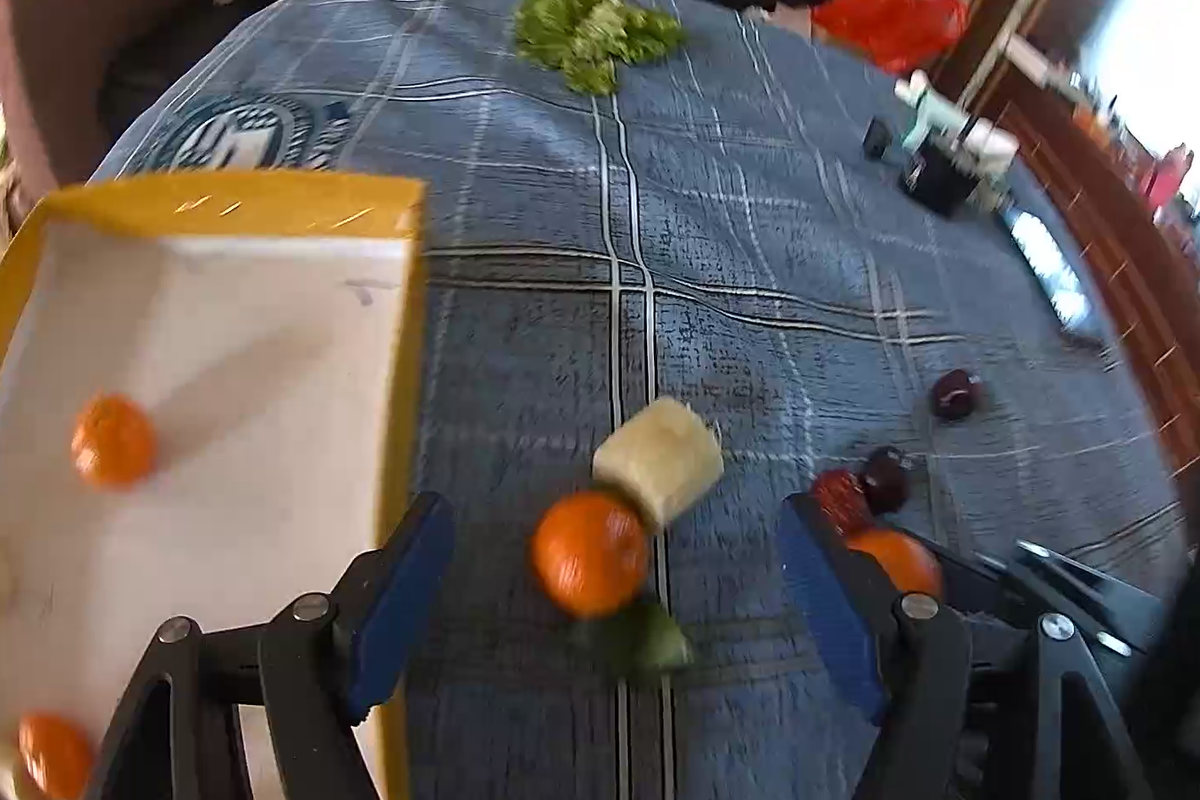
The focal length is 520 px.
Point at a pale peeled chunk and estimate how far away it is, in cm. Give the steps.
Position in the image: (662, 457)
Endpoints: (623, 423), (698, 499)
Apparent size = sqrt((698 - 623)**2 + (499 - 423)**2) = 107 px
Actual size ~ 3.4 cm
Depth = focal length * actual size / apparent size = 520 * 3.4 / 107 = 16.5 cm
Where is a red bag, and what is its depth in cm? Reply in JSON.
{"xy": [883, 17], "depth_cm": 84.1}
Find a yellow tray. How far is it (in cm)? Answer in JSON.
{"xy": [258, 308], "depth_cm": 18.0}
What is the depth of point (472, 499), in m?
0.167
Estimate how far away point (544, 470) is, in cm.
17.9
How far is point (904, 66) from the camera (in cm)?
93.4
